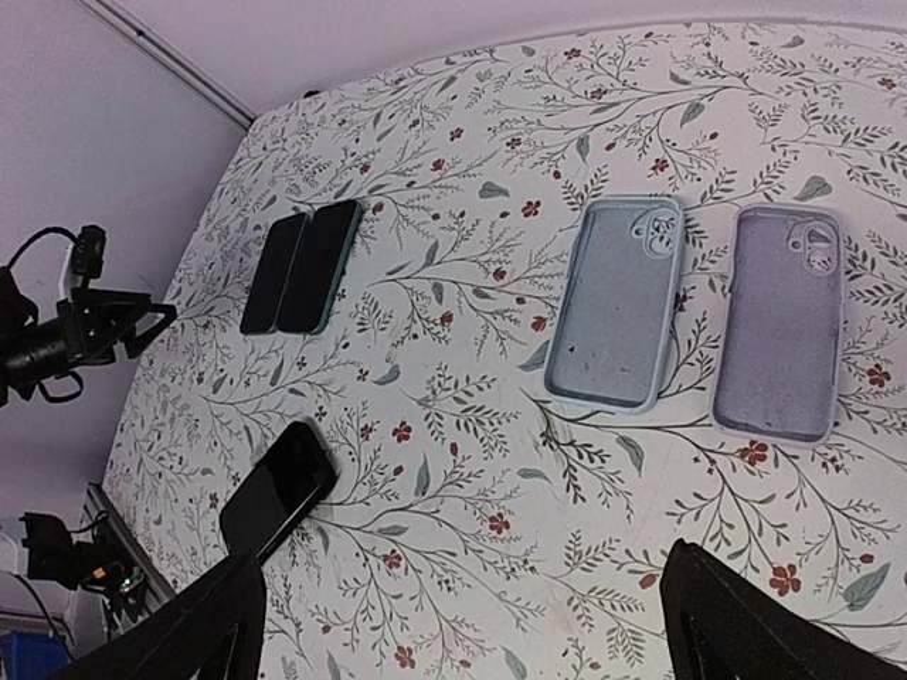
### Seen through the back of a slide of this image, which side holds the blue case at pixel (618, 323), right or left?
left

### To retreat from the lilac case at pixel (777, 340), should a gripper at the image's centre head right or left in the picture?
left

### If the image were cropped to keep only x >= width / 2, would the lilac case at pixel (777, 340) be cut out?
no

